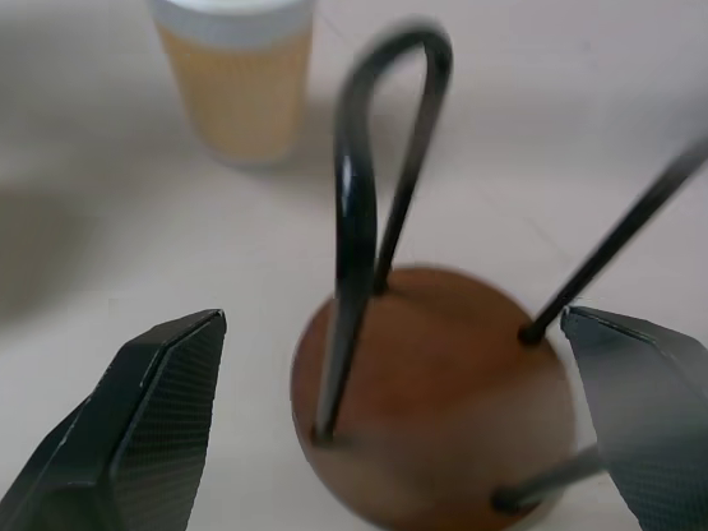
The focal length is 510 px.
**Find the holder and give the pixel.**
column 438, row 405

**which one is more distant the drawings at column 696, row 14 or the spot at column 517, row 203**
I don't see any drawings in this image.

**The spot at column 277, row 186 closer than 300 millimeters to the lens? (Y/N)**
Y.

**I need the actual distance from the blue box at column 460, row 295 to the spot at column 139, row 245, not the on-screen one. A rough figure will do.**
I'd need a view that shows the blue box, and this one doesn't.

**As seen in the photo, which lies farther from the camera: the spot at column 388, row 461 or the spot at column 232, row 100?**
The spot at column 232, row 100.

